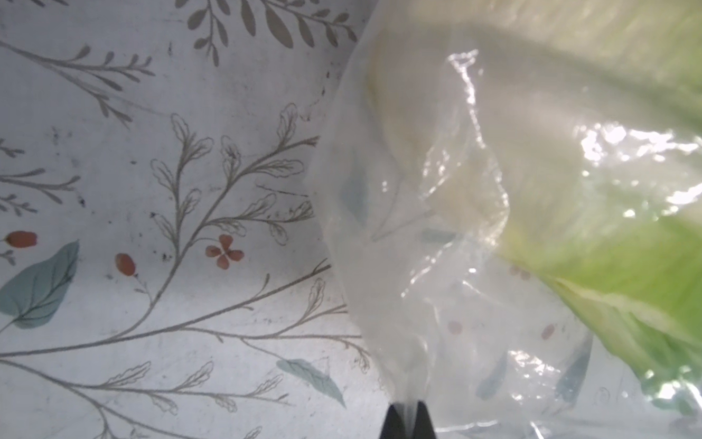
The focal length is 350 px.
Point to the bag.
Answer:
(447, 288)

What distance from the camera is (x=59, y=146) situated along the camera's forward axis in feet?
0.443

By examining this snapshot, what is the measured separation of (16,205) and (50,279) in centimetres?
2.5

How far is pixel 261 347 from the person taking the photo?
0.151 metres

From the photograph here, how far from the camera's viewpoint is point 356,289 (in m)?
0.150

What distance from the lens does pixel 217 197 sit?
0.141 meters

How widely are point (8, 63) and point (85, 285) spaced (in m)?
0.071

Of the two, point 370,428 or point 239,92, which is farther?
point 370,428

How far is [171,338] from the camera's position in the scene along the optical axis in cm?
14.7

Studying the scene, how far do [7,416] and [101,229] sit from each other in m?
0.071

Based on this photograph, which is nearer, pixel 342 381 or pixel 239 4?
pixel 239 4

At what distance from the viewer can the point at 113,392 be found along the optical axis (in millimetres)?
149

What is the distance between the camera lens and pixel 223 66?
0.135 metres

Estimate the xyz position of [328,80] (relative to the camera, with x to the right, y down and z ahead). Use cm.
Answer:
(-0.7, -4.9, 13.8)

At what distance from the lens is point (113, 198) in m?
0.139

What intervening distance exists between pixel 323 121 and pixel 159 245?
0.242 ft

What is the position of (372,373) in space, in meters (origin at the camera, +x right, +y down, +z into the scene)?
(0.010, 0.063, 0.156)
